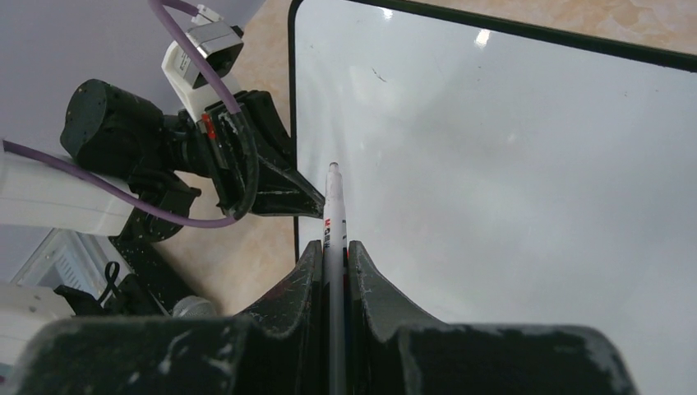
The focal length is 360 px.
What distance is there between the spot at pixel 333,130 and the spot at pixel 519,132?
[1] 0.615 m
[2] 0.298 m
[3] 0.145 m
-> 3
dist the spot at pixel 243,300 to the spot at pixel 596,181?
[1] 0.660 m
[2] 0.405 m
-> 2
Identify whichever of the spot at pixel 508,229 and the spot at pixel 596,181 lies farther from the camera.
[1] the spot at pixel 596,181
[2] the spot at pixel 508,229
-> 2
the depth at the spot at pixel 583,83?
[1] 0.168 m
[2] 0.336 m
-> 1
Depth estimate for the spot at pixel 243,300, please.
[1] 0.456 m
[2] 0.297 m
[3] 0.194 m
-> 1
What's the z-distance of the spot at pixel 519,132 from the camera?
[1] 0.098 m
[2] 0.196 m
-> 2
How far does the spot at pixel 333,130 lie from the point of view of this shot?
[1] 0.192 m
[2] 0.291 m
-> 2
